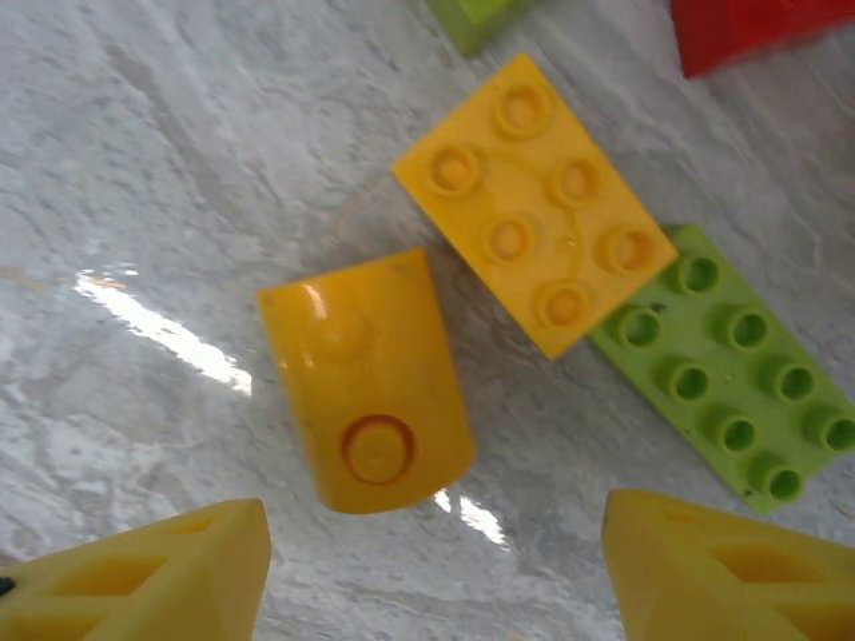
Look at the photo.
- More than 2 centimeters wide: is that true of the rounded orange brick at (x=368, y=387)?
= Yep.
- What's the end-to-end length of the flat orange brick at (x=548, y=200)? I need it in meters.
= 0.047
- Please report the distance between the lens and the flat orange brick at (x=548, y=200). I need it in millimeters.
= 95
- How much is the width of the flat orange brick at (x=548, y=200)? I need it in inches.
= 1.2
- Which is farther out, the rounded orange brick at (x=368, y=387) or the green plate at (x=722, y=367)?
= green plate
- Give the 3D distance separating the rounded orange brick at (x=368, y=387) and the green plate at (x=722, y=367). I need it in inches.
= 3.0
